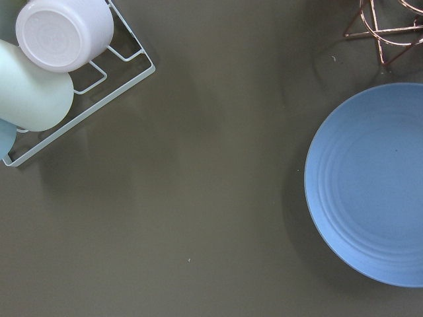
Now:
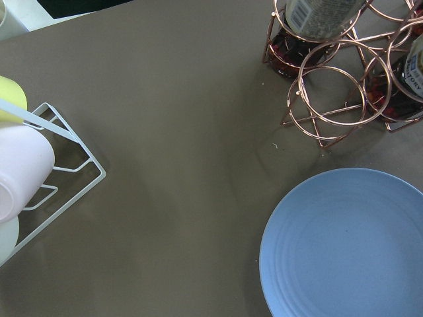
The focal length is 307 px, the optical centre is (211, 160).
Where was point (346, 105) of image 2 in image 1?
[414, 24]
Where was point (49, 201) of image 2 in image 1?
[96, 90]
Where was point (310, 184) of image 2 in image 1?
[368, 97]
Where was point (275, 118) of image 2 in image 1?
[338, 29]
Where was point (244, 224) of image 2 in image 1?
[290, 134]
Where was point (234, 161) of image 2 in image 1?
[289, 69]
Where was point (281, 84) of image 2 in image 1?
out of view
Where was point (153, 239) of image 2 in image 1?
[197, 138]
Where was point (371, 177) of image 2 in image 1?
out of view
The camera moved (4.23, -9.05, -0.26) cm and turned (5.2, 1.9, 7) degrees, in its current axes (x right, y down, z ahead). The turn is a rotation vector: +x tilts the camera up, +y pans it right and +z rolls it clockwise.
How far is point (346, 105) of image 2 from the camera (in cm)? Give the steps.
Match in image 1: (414, 24)
Lens distortion: small
Without the rotation = (414, 24) rotated by (-5.2, -1.9, -7) degrees = (377, 37)
Shift in y = 37 - 105 = -68 px
Pixels from centre = 37 - 160 = -123 px
Depth = (focal length * move down - pixels from centre * move ahead) / shift = (307 * (-9.05) - (-123) * (-0.26)) / (-68) = (-2778.35 - 31.98) / (-68) = -2810.33 / (-68) = 41.3 cm
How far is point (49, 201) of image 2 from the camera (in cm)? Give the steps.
Match in image 1: (96, 90)
Lens distortion: small
Without the rotation = (96, 90) rotated by (-5.2, -1.9, -7) degrees = (80, 133)
Shift in y = 133 - 201 = -68 px
Pixels from centre = 133 - 160 = -27 px
Depth = (focal length * move down - pixels from centre * move ahead) / shift = (307 * (-9.05) - (-27) * (-0.26)) / (-68) = (-2778.35 - 7.02) / (-68) = -2785.37 / (-68) = 41.0 cm
